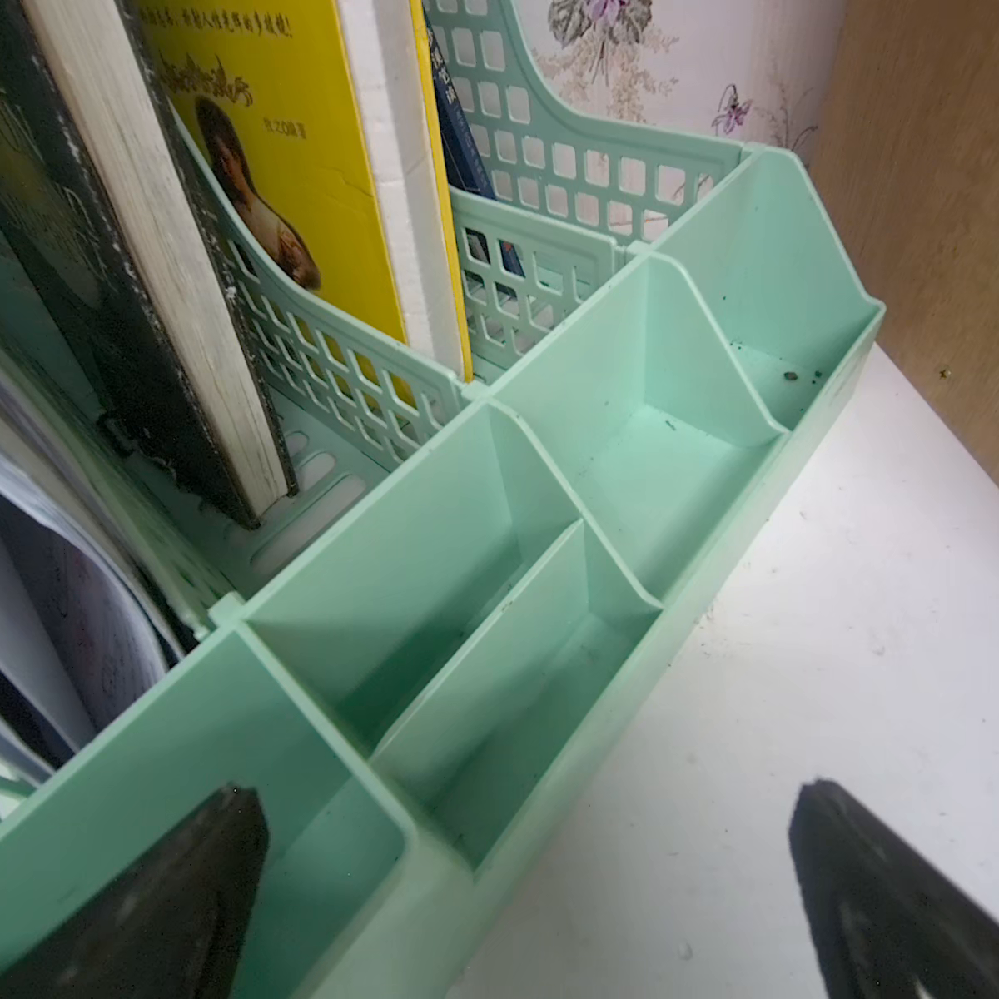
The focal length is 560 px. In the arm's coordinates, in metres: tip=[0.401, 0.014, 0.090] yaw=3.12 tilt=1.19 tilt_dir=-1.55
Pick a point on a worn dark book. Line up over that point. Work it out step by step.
Worn dark book: pixel (120, 258)
Where the gripper would land: (567, 890)
Error right in the picture: about -0.126 m
Error up in the picture: about 0.145 m
Picture right, in the arm's axes = (cos(yaw), sin(yaw)) = (cos(3.12), sin(3.12)) = (-1.000, 0.022)
Picture up, in the arm's axes = (-sin(yaw), cos(yaw)) = (-0.022, -1.000)
Move = error right * picture right + error up * picture up = -0.126 * (-1.000, 0.022) + 0.145 * (-0.022, -1.000) = (0.123, -0.148) m
Target = tip + move = (0.401, 0.014) + (0.123, -0.148) = (0.524, -0.134) m
Distance to move = sqrt(0.123^2 + (-0.148)^2) = 0.192 m
Lined up to begin with (within 0.02 m)? 0.192 >= 0.02, so no
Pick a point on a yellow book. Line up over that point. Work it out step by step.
Yellow book: pixel (281, 74)
Where the gripper would land: (567, 890)
Error right in the picture: about -0.077 m
Error up in the picture: about 0.204 m
Picture right, in the arm's axes = (cos(yaw), sin(yaw)) = (cos(3.12), sin(3.12)) = (-1.000, 0.022)
Picture up, in the arm's axes = (-sin(yaw), cos(yaw)) = (-0.022, -1.000)
Move = error right * picture right + error up * picture up = -0.077 * (-1.000, 0.022) + 0.204 * (-0.022, -1.000) = (0.073, -0.206) m
Target = tip + move = (0.401, 0.014) + (0.073, -0.206) = (0.474, -0.192) m
Distance to move = sqrt(0.073^2 + (-0.206)^2) = 0.219 m
Lined up to begin with (within 0.02 m)? 0.219 >= 0.02, so no
